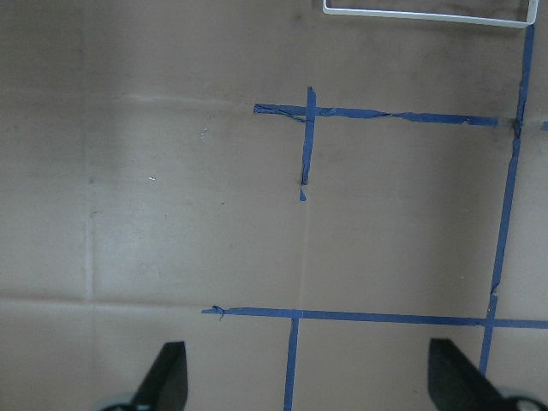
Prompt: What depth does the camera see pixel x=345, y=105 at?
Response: It's 0.447 m away.

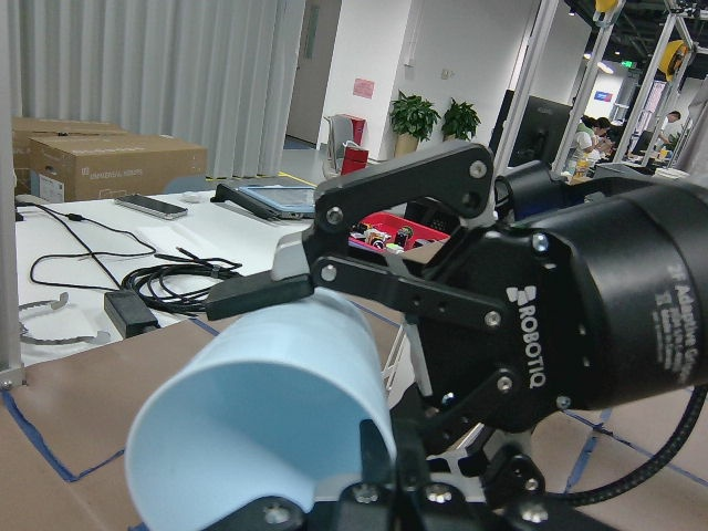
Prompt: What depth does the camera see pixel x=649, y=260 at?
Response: It's 0.164 m away.

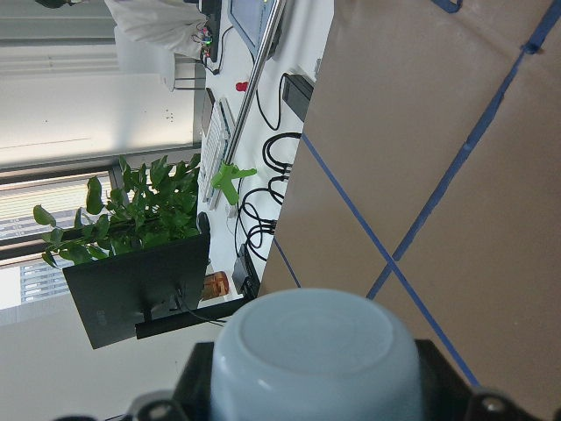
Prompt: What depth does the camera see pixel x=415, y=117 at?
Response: It's 0.388 m away.

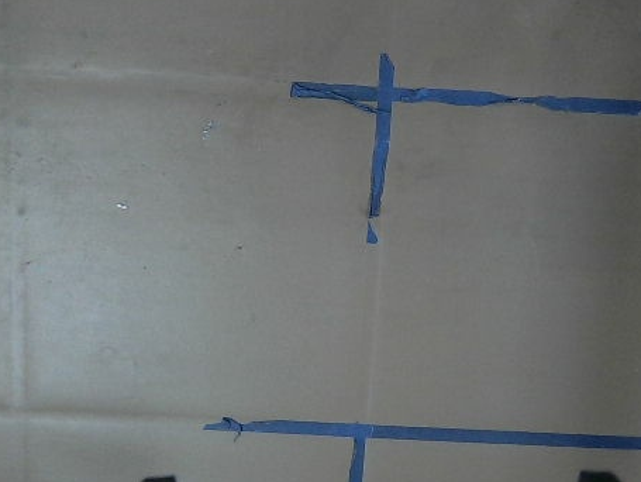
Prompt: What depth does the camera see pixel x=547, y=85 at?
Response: It's 0.445 m away.

